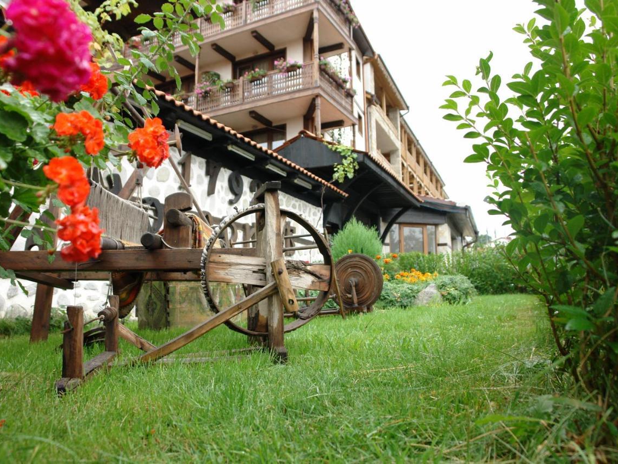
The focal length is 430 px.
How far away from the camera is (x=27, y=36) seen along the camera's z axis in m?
0.80

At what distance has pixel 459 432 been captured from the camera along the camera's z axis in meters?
1.35

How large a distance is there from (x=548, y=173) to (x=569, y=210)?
153mm

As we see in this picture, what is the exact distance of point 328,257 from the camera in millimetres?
3184

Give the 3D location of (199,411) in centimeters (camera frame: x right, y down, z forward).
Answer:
(-43, 71, 168)

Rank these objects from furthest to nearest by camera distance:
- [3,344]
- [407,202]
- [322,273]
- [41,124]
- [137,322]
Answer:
[407,202], [137,322], [3,344], [322,273], [41,124]

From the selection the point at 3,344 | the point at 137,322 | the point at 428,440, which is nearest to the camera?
the point at 428,440

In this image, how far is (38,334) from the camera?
3906mm

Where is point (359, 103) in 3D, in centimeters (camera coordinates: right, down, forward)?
(187, -484, 1604)

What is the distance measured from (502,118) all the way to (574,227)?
54 cm

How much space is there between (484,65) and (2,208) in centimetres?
174

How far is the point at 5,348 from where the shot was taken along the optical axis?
3412mm

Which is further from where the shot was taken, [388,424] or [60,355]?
[60,355]

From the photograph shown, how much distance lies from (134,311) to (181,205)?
12.9ft

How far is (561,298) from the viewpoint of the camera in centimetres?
172

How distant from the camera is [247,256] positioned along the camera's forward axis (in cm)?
280

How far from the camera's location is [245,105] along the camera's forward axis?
13.0m

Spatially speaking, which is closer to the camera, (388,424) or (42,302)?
(388,424)

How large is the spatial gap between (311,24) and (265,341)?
12.6 m

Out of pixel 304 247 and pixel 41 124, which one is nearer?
pixel 41 124

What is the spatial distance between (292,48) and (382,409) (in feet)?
47.1

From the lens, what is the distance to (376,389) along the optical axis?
1.87 m

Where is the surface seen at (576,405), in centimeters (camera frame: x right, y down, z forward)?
(71, 46, 113)
